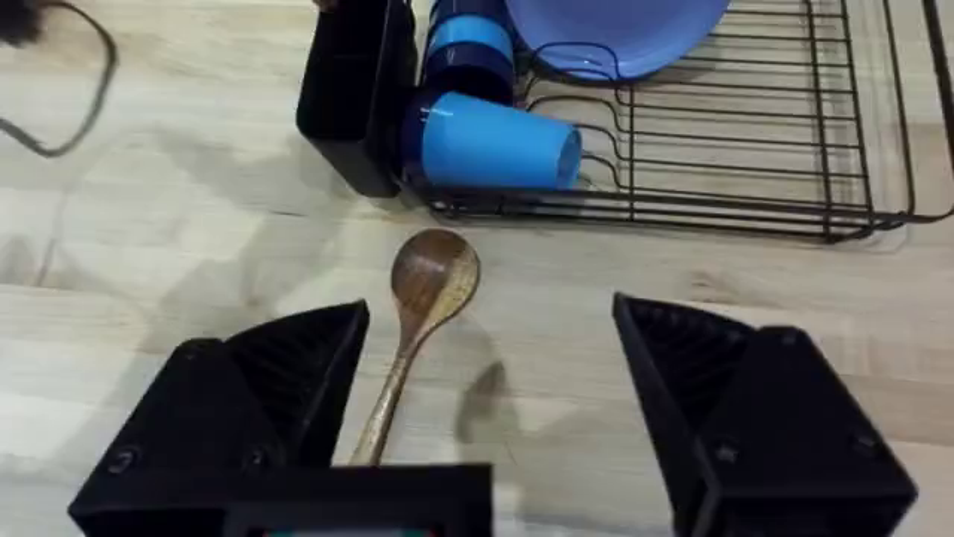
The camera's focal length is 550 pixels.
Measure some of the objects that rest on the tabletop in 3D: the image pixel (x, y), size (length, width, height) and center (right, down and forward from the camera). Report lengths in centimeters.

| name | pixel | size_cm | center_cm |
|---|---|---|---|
| wooden spoon | [436, 273] | [19.1, 6.7, 2.0] | [-6.1, 5.8, 43.9] |

